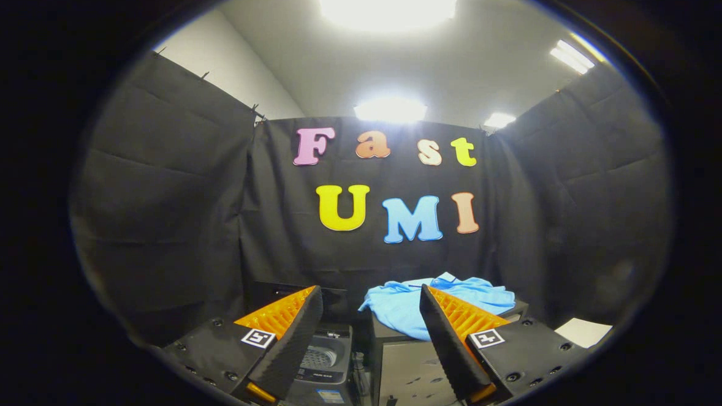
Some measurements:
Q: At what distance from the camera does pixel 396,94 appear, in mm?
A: 2491 mm.
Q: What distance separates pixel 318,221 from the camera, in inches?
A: 45.1 in.
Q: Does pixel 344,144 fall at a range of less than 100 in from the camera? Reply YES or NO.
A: YES.
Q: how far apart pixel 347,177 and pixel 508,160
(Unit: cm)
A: 116.6 cm.
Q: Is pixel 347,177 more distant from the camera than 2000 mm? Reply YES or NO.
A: NO.
